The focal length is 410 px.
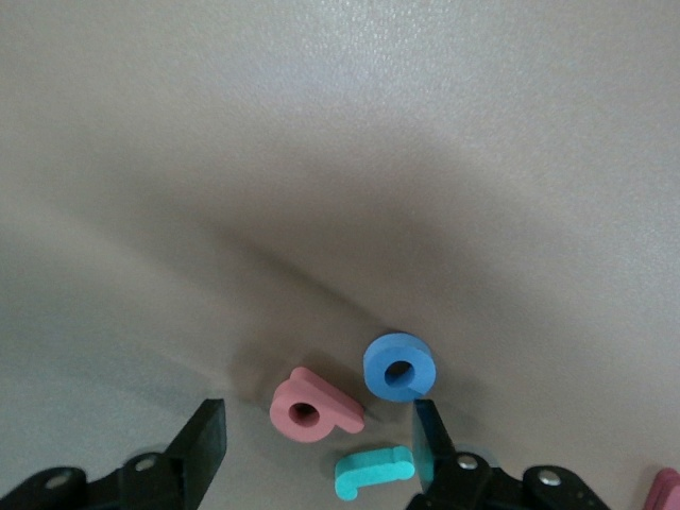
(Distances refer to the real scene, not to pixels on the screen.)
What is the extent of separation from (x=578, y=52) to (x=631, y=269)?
71mm

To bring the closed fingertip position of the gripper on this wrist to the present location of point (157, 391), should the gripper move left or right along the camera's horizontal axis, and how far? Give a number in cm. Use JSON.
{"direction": "left", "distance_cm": 6.0}

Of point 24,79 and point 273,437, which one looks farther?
point 273,437

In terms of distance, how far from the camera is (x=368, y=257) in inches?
5.34

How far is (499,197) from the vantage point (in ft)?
0.42

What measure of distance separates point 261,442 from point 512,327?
0.10 m

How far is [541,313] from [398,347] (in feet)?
0.17

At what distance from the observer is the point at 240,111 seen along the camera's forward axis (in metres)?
0.12

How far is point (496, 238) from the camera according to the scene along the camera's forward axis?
5.22 inches

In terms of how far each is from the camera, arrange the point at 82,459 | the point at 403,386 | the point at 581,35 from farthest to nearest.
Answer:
the point at 82,459
the point at 403,386
the point at 581,35

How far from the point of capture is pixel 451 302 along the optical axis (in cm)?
14.0

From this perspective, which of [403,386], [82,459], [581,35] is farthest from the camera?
[82,459]

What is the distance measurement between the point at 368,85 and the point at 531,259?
0.250 ft

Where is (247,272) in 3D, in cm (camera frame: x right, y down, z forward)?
(-3.2, 0.4, 13.8)

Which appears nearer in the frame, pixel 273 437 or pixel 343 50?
pixel 343 50

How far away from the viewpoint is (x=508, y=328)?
143 millimetres

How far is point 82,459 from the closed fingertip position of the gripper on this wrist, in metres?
0.10

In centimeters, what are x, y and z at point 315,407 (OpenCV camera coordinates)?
(-1.0, 5.2, 14.5)

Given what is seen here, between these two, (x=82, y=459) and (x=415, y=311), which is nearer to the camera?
(x=415, y=311)

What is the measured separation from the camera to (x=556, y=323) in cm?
14.2

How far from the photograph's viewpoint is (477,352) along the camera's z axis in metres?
0.15

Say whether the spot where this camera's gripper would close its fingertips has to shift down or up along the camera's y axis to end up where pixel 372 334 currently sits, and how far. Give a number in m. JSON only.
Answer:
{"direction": "up", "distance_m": 0.036}

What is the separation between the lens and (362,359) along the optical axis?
148mm

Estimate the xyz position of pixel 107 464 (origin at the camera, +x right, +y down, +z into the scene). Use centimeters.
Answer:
(-9.6, 8.4, 16.6)

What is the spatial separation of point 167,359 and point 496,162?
0.13 metres

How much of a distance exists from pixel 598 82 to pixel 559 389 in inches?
4.11

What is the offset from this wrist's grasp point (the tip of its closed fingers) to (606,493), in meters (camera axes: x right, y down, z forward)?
(0.117, 0.033, 0.002)
